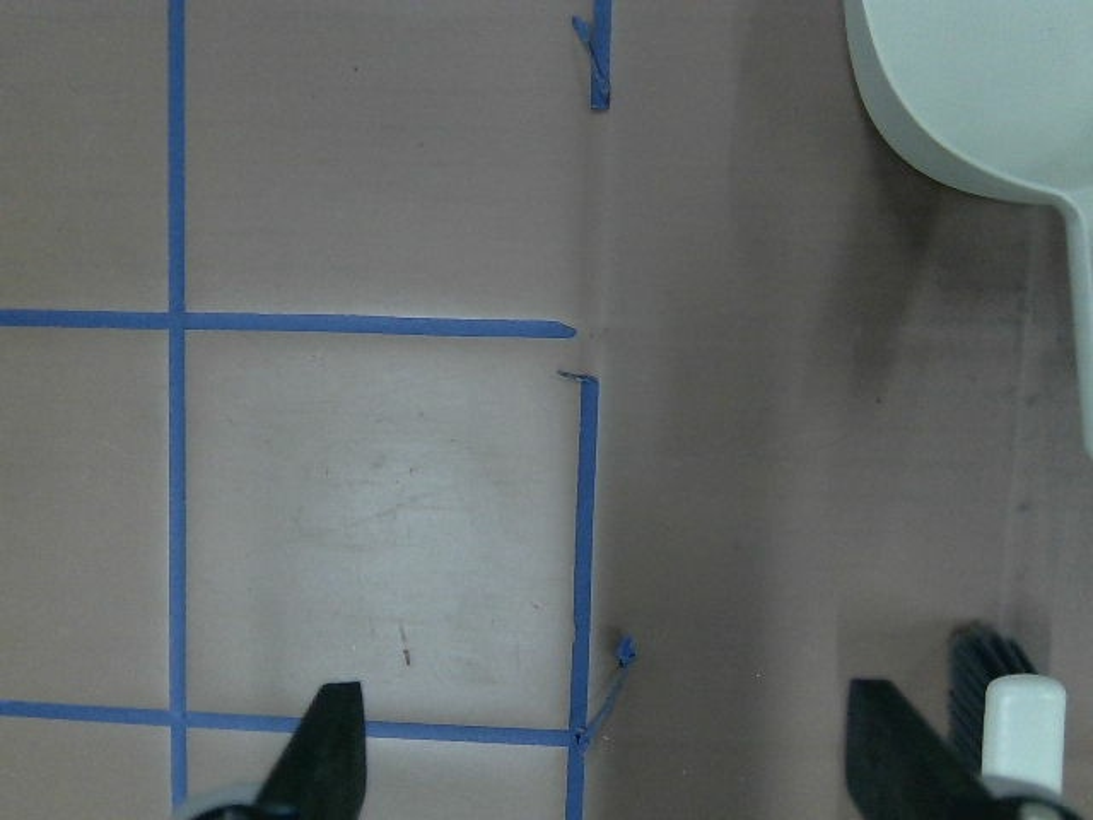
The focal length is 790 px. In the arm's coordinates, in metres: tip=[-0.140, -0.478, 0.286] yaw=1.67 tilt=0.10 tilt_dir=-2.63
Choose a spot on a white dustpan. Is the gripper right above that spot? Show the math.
White dustpan: at (977, 86)
Where the gripper would land: (597, 500)
Offset right in the picture ≈ 0.210 m
Offset up in the picture ≈ 0.223 m
Picture right, in the arm's axes = (cos(yaw), sin(yaw)) = (cos(1.67), sin(1.67)) = (-0.099, 0.995)
Picture up, in the arm's axes = (-sin(yaw), cos(yaw)) = (-0.995, -0.099)
Move = offset right * picture right + offset up * picture up = 0.210 * (-0.099, 0.995) + 0.223 * (-0.995, -0.099) = (-0.243, 0.187) m
Target = tip + move = (-0.140, -0.478) + (-0.243, 0.187) = (-0.383, -0.291) m
Length of the move = sqrt((-0.243)^2 + 0.187^2) = 0.307 m
Lined up (within 0.02 m)? 0.307 >= 0.02, so no
